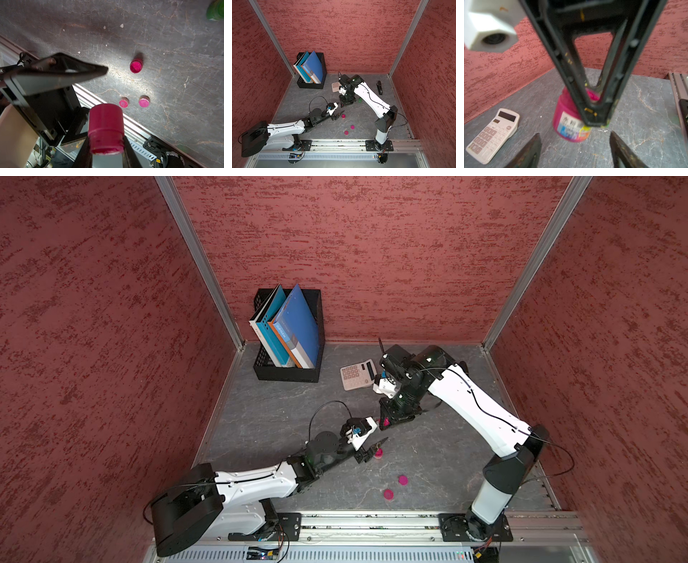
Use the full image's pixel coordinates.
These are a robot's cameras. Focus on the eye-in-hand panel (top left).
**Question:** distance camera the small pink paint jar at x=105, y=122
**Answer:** Around 8.2 cm.

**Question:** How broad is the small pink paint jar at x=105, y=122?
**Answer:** My estimate is 3.1 cm.

